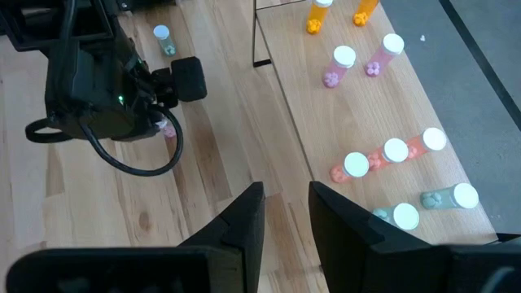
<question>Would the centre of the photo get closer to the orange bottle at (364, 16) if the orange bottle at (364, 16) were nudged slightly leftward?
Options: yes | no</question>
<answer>yes</answer>
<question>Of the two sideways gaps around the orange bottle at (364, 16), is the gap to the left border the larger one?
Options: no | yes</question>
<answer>yes</answer>
